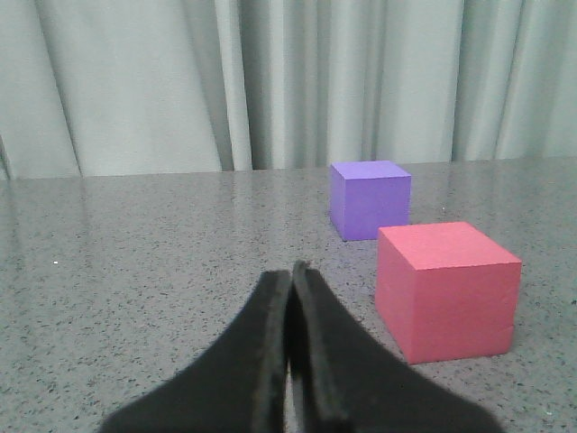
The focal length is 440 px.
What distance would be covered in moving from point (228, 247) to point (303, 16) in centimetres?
37.6

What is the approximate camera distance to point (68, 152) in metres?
0.622

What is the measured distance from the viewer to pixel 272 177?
0.616 meters

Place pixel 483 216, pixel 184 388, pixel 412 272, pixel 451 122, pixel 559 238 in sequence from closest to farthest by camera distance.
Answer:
pixel 184 388
pixel 412 272
pixel 559 238
pixel 483 216
pixel 451 122

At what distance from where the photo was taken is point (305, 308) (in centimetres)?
9.5

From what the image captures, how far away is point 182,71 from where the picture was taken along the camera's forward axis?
0.601 metres

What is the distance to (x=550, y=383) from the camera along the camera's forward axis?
0.231m

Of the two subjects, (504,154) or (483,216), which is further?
(504,154)

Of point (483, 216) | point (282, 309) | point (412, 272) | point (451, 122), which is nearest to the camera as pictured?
point (282, 309)

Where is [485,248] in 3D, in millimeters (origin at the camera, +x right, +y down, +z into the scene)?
(111, 29, 252)

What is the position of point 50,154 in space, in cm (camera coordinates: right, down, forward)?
(-33.0, -5.8, 61.6)

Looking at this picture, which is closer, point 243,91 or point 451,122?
point 243,91

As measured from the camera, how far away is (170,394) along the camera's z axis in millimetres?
63

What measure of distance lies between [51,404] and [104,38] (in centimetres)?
49.0

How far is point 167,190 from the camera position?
1.849 feet

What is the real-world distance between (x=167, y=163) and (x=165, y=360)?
16.79 inches

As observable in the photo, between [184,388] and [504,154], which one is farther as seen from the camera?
[504,154]

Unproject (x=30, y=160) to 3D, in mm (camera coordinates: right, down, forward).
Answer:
(-358, -50, 616)

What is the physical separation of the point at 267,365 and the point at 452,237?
21.9cm

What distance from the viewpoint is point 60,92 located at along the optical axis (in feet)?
1.975

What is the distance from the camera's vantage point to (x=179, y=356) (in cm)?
25.7

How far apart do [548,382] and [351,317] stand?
19.9 cm

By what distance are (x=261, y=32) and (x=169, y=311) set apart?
43.8cm
